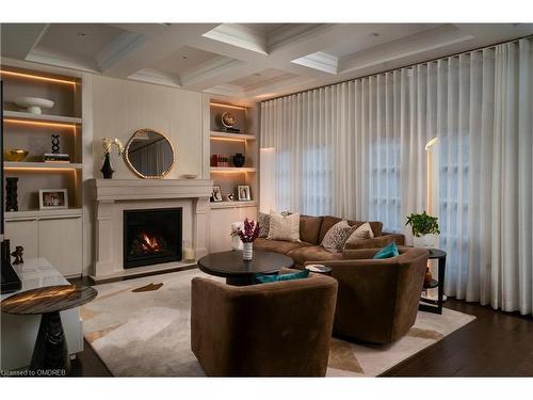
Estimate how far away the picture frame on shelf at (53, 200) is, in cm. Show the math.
Endpoints: (38, 199), (68, 199)
Physical span ≈ 37.3 cm
Span in pixels = 68 − 38 = 30 px
Focal length ≈ 380 px
Distance from the camera = focal length × physical span ÷ span in pixels = 380 × 37.3 ÷ 30 = 472.5 cm
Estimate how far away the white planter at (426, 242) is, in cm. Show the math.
Endpoints: (413, 241), (436, 241)
Physical span ≈ 24.3 cm
Span in pixels = 436 − 413 = 23 px
Distance from the camera = focal length × physical span ÷ span in pixels = 380 × 24.3 ÷ 23 = 401.5 cm
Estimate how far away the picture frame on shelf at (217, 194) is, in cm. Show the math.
Endpoints: (216, 186), (216, 202)
Physical span ≈ 27.6 cm
Span in pixels = 202 − 186 = 16 px
Distance from the camera = focal length × physical span ÷ span in pixels = 380 × 27.6 ÷ 16 = 655.5 cm
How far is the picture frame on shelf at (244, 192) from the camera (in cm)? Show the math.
Endpoints: (244, 184), (244, 201)
Physical span ≈ 29.4 cm
Span in pixels = 201 − 184 = 17 px
Distance from the camera = focal length × physical span ÷ span in pixels = 380 × 29.4 ÷ 17 = 657.2 cm
